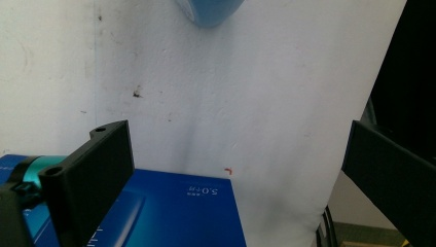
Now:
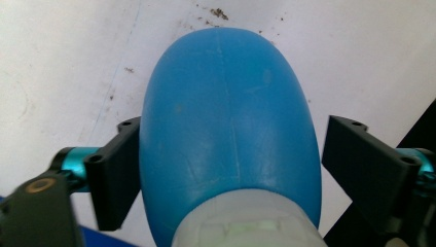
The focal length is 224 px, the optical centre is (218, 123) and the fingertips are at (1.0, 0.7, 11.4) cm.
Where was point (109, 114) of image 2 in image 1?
[104, 38]
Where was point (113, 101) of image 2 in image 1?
[103, 21]
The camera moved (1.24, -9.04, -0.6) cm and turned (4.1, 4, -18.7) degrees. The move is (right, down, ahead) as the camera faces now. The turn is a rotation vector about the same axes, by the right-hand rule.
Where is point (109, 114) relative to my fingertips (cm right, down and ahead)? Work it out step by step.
In image 1: (104, 38)
Lens distortion: small
With the camera's turn undone = (104, 38) rotated by (-4.1, -4, 18.7) degrees = (119, 19)
Shift in y = 19 - 114 = -95 px
Pixels from centre = 19 - 123 = -104 px
Depth = (focal length * move down - pixels from centre * move ahead) / shift = (224 * (-9.04) - (-104) * (-0.6)) / (-95) = (-2024.96 - 62.4) / (-95) = -2087.36 / (-95) = 22.0 cm
Right of the camera = (x - centre x) * depth / focal length = (109 - 218) * 22.0 / 224 = -10.7 cm
Down from the camera = (y - centre y) * depth / focal length = (114 - 123) * 22.0 / 224 = -0.9 cm
Offset = (right, down, depth) - fingertips = (-10.7, -0.9, 22.0) - (1.0, 0.7, 11.4) = (-11.7, -1.6, 10.6) cm
If I closed now, would that point be between the fingertips? no
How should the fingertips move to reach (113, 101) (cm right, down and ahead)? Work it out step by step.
In image 1: (103, 21)
Lens distortion: small
With the camera's turn undone = (103, 21) rotated by (-4.1, -4, 18.7) degrees = (124, 3)
Shift in y = 3 - 101 = -98 px
Pixels from centre = 3 - 123 = -120 px
Depth = (focal length * move down - pixels from centre * move ahead) / shift = (224 * (-9.04) - (-120) * (-0.6)) / (-98) = (-2024.96 - 72) / (-98) = -2096.96 / (-98) = 21.4 cm
Right of the camera = (x - centre x) * depth / focal length = (113 - 218) * 21.4 / 224 = -10.0 cm
Down from the camera = (y - centre y) * depth / focal length = (101 - 123) * 21.4 / 224 = -2.1 cm
Offset = (right, down, depth) - fingertips = (-10.0, -2.1, 21.4) - (1.0, 0.7, 11.4) = (-11.0, -2.8, 10.0) cm
If I closed now, would that point be between the fingertips? no
